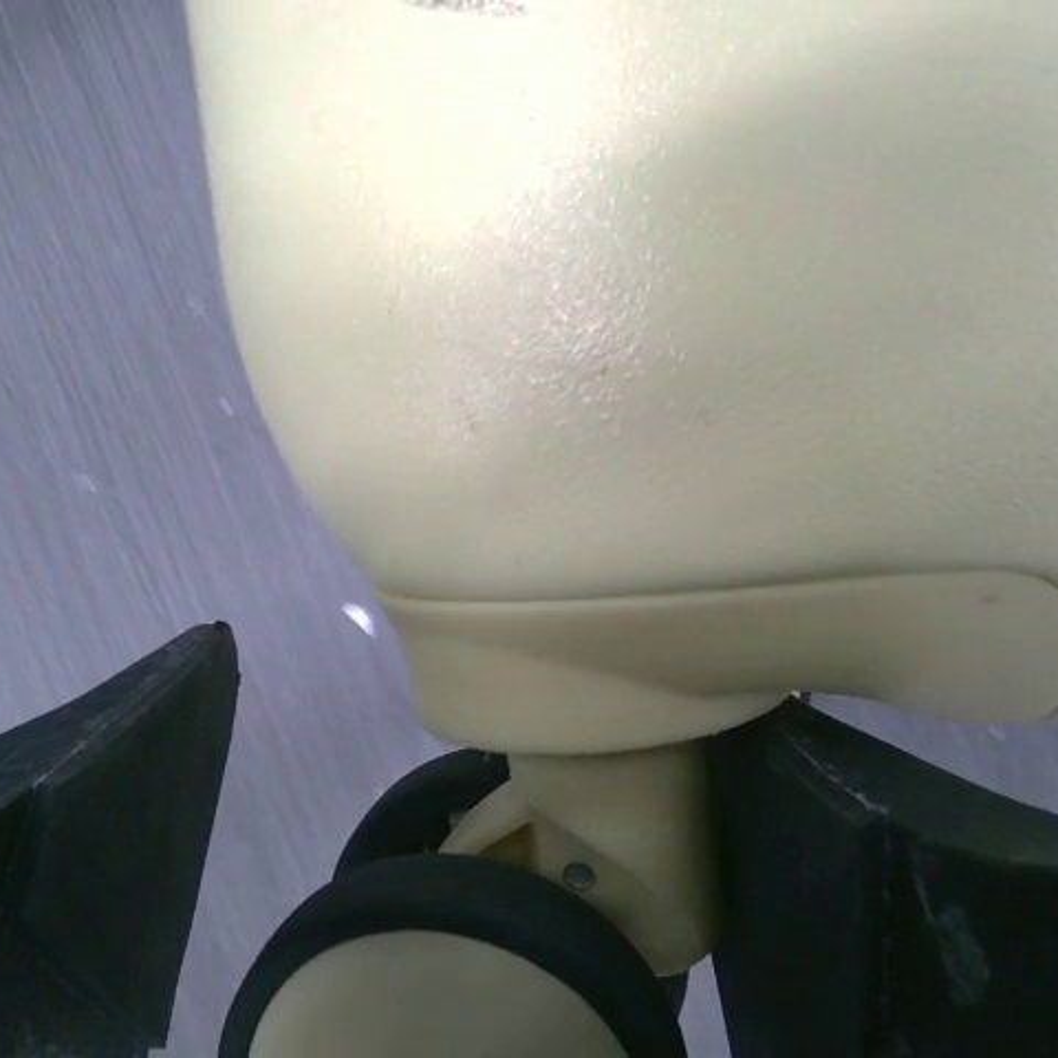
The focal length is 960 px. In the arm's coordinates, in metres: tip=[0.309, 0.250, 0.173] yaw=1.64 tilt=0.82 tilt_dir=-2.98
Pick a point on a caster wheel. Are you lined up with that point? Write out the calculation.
Caster wheel: pixel (446, 959)
Spot straight below the gripper: (504, 568)
Offset right in the picture ~ 0.006 m, after correcting for the viewing angle (in raw pixels, the point is left of the landing spot)
Offset up in the picture ~ -0.024 m
Picture right, in the arm's axes = (cos(yaw), sin(yaw)) = (cos(1.64), sin(1.64)) = (-0.069, 0.998)
Picture up, in the arm's axes = (-sin(yaw), cos(yaw)) = (-0.998, -0.069)
Move = offset right * picture right + offset up * picture up = 0.006 * (-0.069, 0.998) + (-0.024) * (-0.998, -0.069) = (0.024, 0.008) m
Target = tip + move = (0.309, 0.250) + (0.024, 0.008) = (0.333, 0.258) m
Length of the move = sqrt(0.024**2 + 0.008**2) = 0.025 m
Lined up (within 0.02 m)? 0.025 >= 0.02, so no
